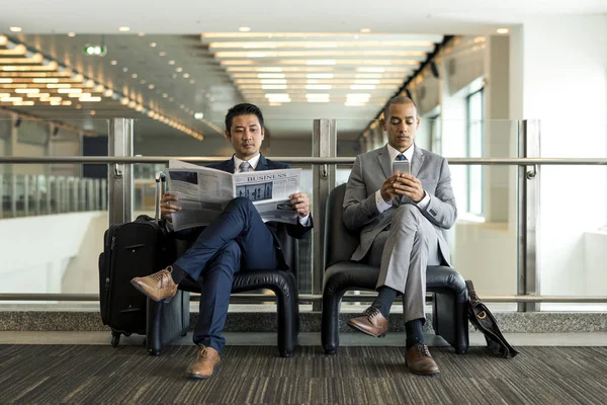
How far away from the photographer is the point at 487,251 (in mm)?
4180

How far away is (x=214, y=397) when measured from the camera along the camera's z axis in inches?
97.1

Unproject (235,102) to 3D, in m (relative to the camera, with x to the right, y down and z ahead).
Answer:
(-1.56, -2.28, 15.21)

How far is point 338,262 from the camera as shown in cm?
338

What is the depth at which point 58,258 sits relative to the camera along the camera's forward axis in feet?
13.4

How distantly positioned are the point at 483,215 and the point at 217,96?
1120 centimetres

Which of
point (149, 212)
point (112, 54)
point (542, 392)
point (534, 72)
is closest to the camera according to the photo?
point (542, 392)

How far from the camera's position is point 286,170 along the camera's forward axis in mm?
3068

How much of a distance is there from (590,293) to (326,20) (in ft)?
18.8

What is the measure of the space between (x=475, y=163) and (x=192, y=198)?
1.64 meters

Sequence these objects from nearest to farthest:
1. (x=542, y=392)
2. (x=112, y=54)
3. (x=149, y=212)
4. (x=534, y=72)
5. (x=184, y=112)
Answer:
1. (x=542, y=392)
2. (x=149, y=212)
3. (x=534, y=72)
4. (x=112, y=54)
5. (x=184, y=112)

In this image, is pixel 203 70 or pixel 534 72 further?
pixel 203 70

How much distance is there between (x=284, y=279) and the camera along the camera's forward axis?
3.08 metres

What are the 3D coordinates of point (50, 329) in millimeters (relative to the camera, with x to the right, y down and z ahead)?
(-1436, 720, 3770)

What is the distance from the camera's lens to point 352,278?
3064 millimetres

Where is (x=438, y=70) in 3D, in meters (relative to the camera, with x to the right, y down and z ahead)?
(2.47, -2.41, 12.14)

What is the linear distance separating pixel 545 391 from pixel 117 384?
65.6 inches

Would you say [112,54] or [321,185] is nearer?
[321,185]

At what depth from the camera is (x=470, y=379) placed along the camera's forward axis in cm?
273

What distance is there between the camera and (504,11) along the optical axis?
8.12 metres

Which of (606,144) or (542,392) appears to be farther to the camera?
(606,144)

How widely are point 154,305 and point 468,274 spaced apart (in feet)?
6.39

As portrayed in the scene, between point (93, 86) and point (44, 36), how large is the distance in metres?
3.63
